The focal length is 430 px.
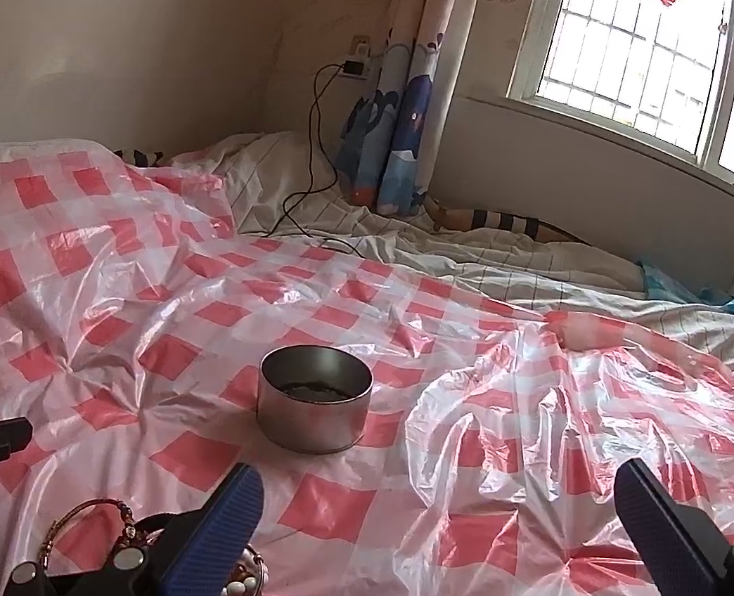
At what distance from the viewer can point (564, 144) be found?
43.83 inches

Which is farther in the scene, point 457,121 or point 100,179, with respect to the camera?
point 457,121

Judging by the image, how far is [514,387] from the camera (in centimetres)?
47.4

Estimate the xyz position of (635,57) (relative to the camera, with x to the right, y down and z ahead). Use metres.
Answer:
(0.874, -0.878, 1.121)

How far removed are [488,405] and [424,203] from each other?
2.678ft

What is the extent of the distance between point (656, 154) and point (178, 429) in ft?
4.424

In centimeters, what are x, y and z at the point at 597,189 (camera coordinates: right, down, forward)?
(65.8, -33.7, 111.1)

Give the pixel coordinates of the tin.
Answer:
[316, 398]

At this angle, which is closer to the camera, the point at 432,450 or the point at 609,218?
the point at 432,450

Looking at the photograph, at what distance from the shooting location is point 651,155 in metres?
1.040

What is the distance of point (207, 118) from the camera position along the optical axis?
3.598 feet

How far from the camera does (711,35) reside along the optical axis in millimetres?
973

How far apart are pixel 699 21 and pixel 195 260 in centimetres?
174.9

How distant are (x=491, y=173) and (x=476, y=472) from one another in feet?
3.378

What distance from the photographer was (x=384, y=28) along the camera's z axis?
45.80 inches

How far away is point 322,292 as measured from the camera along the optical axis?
2.195ft

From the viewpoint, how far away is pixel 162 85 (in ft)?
2.924
